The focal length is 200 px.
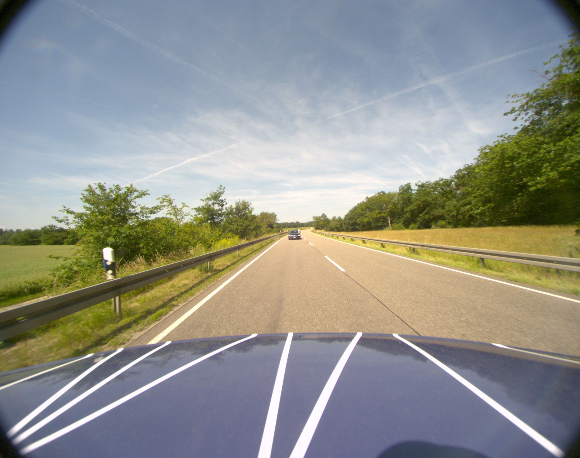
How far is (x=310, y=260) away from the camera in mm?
10633

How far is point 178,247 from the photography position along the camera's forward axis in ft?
44.6

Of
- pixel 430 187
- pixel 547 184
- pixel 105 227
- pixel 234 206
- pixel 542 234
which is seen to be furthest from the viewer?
pixel 430 187

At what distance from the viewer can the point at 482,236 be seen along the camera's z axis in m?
31.0

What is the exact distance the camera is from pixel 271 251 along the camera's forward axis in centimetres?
1598

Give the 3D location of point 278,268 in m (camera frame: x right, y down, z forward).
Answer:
(-0.55, 1.62, 8.88)

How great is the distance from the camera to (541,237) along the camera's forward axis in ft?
80.5

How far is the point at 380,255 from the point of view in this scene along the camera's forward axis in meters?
12.1

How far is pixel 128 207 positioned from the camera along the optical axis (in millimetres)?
10527

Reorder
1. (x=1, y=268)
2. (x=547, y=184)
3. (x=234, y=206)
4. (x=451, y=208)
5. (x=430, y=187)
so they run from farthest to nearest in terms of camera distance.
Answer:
1. (x=430, y=187)
2. (x=451, y=208)
3. (x=234, y=206)
4. (x=1, y=268)
5. (x=547, y=184)

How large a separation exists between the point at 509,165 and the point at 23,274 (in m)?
32.0

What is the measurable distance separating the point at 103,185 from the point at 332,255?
1330 centimetres

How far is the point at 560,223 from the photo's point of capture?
137 ft

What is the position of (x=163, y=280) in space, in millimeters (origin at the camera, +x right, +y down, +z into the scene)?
(-2998, 1170, 4788)

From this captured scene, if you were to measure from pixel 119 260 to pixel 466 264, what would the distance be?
16744mm

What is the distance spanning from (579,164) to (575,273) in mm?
2915

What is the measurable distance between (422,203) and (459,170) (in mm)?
18486

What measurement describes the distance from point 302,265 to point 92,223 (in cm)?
1101

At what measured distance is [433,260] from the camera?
10096 millimetres

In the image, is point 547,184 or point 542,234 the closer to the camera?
point 547,184

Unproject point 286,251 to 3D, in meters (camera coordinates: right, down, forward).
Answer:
(-0.32, 1.52, 15.10)

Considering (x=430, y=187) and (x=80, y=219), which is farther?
(x=430, y=187)

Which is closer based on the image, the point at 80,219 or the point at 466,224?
the point at 80,219
